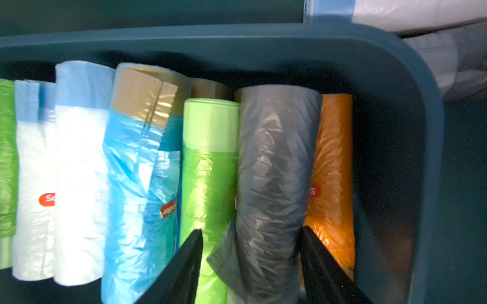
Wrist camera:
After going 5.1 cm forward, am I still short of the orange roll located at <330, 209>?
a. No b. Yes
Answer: a
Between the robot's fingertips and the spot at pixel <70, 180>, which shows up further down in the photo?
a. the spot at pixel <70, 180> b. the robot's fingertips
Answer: b
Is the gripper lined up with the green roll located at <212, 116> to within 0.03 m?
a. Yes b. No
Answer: b
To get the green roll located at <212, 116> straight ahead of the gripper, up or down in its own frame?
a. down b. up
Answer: b
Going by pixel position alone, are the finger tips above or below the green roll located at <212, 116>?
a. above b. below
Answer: b
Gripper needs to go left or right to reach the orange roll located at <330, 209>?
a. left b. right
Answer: b
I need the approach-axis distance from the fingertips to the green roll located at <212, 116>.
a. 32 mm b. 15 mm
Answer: a
